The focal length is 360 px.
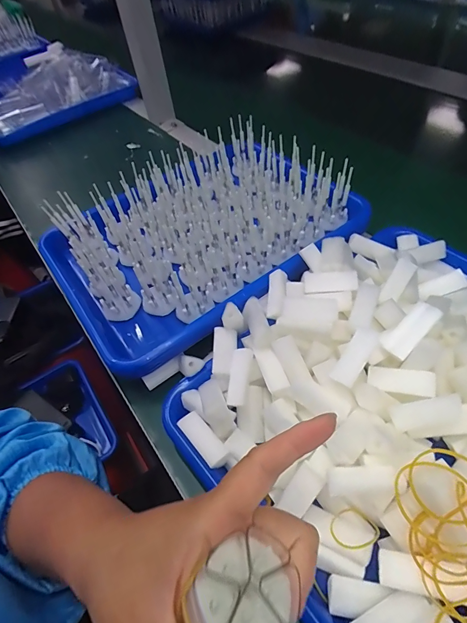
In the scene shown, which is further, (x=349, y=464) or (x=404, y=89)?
(x=404, y=89)

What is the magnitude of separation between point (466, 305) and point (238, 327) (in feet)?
0.665

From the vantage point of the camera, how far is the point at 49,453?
276 mm

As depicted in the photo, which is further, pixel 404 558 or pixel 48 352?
pixel 48 352

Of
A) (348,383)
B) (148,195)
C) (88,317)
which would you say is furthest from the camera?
(148,195)

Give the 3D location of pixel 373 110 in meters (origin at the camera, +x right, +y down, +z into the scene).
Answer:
(0.447, -0.643, 1.135)

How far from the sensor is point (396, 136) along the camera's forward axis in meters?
1.172

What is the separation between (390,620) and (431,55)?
54.96 inches

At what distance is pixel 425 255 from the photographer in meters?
0.363

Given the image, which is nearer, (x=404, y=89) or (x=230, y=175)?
(x=230, y=175)

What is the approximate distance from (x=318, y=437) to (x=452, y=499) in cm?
9.8

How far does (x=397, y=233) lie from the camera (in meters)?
0.386

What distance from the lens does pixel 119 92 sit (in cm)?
74.5

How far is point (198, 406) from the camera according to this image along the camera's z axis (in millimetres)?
290

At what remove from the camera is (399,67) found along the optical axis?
1023mm

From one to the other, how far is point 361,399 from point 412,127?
121.7 cm

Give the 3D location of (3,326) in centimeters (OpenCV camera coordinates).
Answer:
(-51.3, 3.4, 79.2)

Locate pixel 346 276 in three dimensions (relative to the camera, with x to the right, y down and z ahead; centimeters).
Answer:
(10.0, -3.1, 31.2)

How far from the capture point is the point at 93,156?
2.216 feet

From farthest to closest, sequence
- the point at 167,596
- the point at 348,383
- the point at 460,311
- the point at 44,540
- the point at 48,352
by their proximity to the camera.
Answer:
the point at 48,352 > the point at 460,311 > the point at 348,383 > the point at 44,540 > the point at 167,596

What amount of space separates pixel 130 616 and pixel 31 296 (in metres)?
0.832

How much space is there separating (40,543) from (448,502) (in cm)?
23.4

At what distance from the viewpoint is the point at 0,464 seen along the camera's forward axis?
0.253 metres
